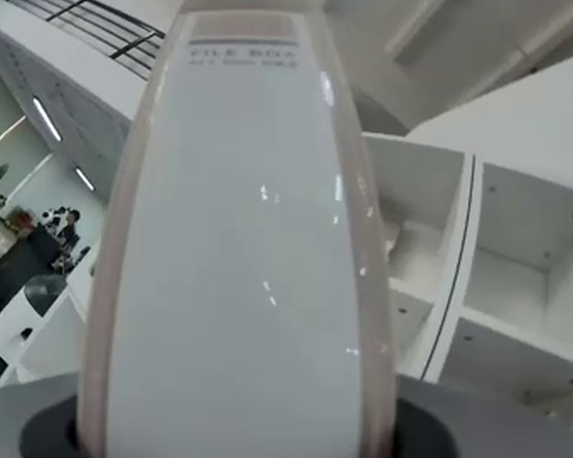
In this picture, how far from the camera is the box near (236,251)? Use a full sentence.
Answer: From the lens, the box near (236,251) is about 0.064m away.
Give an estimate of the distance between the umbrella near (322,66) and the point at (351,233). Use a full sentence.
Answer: The camera can't see the umbrella from here.
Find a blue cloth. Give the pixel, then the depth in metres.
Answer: I can't answer that: there isn't a blue cloth in the photo.
